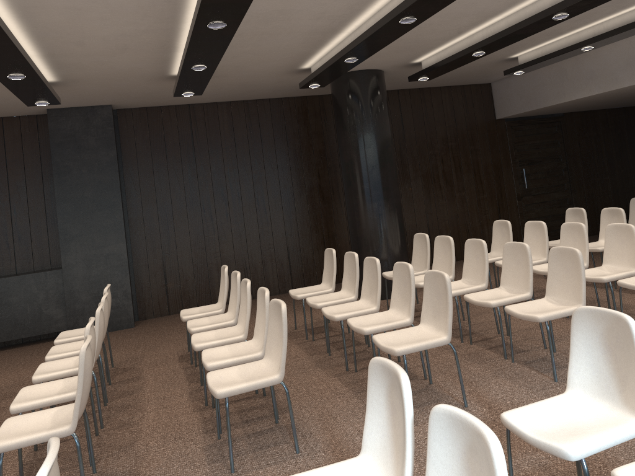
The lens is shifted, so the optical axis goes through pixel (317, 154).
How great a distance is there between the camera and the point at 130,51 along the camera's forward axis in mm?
5269

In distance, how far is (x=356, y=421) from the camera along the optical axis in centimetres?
374

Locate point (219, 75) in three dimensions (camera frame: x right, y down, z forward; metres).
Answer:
(-1.22, -0.98, 6.80)

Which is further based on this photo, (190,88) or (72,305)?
(72,305)

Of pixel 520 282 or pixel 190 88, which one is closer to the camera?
pixel 520 282

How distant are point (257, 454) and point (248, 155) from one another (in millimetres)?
5625

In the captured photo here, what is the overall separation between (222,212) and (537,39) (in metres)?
5.16

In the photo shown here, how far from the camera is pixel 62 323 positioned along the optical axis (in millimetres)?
7338

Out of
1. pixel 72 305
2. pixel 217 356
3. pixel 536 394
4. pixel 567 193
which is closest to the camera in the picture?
pixel 536 394

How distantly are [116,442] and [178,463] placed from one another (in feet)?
2.28

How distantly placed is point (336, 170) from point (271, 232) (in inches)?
59.3

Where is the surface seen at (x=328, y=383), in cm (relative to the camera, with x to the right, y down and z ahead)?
(9, 191, 451)

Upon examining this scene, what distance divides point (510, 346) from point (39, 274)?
598cm

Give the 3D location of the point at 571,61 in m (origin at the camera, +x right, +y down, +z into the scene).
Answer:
(3.90, -1.42, 8.35)

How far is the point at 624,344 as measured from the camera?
2457mm

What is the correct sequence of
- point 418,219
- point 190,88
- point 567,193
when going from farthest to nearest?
1. point 567,193
2. point 418,219
3. point 190,88

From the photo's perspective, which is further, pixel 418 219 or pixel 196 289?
pixel 418 219

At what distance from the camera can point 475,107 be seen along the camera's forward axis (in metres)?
10.1

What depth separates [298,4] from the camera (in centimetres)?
452

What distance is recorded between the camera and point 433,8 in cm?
432

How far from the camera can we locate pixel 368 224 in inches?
292

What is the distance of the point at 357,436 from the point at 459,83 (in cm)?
740

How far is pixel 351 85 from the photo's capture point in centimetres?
752
